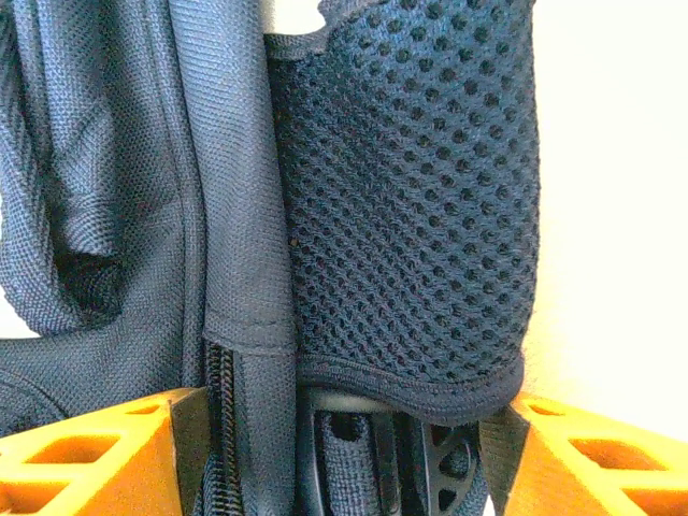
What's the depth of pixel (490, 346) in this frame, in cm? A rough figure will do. Its depth is about 7 cm.
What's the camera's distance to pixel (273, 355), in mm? Roughly 83 mm.
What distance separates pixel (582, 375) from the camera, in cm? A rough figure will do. It's roughly 9 cm from the lens.
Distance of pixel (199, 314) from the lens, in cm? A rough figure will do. Somewhere near 9 cm.
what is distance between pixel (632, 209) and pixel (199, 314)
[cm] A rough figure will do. 10 cm or so.
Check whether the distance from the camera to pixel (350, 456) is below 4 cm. no
